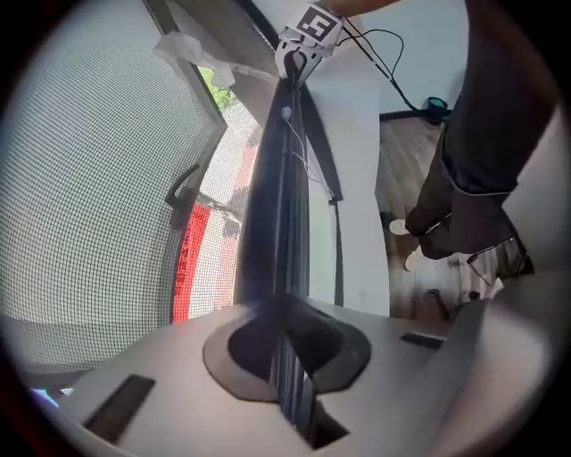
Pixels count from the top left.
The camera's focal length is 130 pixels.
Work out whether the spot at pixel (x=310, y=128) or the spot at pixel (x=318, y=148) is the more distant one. The spot at pixel (x=318, y=148)
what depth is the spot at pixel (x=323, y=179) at 809 mm
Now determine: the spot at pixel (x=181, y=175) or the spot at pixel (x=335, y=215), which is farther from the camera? The spot at pixel (x=335, y=215)
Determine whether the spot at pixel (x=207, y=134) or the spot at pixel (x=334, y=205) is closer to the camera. The spot at pixel (x=207, y=134)
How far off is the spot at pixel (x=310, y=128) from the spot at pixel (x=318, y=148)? 118 mm
